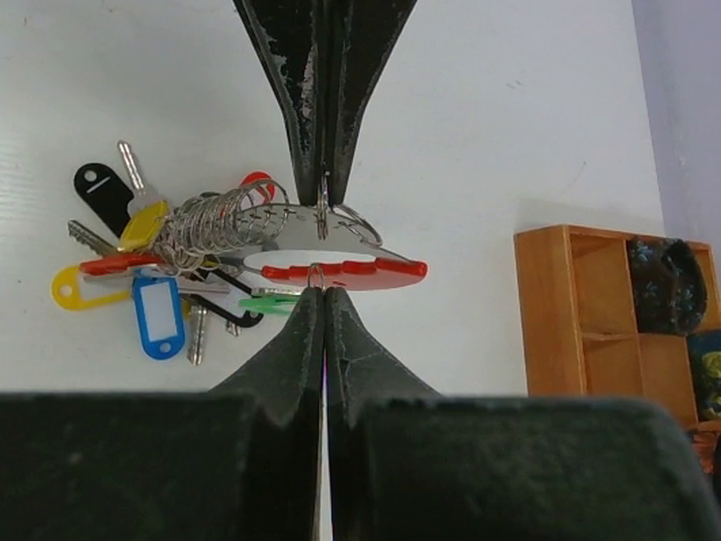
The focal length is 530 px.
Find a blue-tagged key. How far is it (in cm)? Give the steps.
Pixel: (156, 295)
Endpoints: (152, 278), (167, 358)
Size in the image = sqrt((167 - 152)^2 + (358 - 278)^2) = 81 px
Physical size ≈ 4.3 cm
Distance from the camera = focal length * physical size / size in the image = 530 * 4.3 / 81 = 28.1 cm
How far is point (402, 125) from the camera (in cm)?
39.9
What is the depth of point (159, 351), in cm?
27.3
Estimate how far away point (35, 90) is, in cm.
26.4
